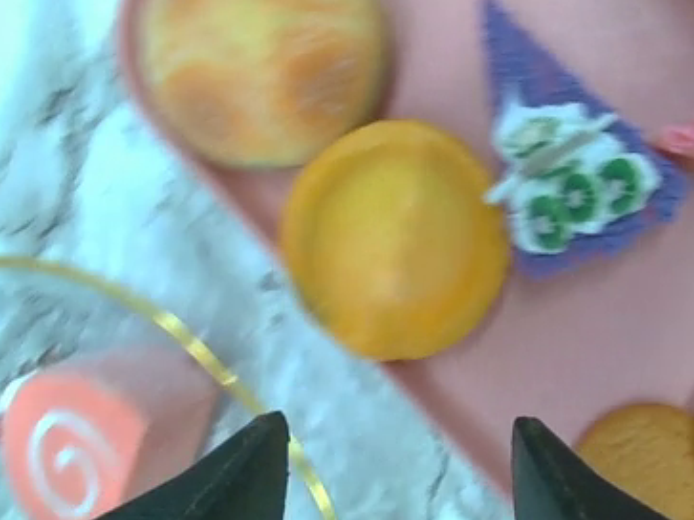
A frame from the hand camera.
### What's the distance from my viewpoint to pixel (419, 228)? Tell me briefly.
Looking through the camera, pixel (419, 228) is about 205 mm away.

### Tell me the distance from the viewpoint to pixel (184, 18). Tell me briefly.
The camera is separated from pixel (184, 18) by 205 mm.

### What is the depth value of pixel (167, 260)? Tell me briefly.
The camera sees pixel (167, 260) at a depth of 253 mm.

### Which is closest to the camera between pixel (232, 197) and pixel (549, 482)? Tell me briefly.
Depth-wise, of pixel (232, 197) and pixel (549, 482), the nearer is pixel (549, 482).

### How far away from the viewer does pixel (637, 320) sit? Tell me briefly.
The picture puts pixel (637, 320) at a depth of 210 mm.

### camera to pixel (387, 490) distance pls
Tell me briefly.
Pixel (387, 490) sits 236 mm from the camera.

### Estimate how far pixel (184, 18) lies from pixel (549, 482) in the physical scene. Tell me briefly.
Going straight from pixel (549, 482) to pixel (184, 18) covers 155 mm.

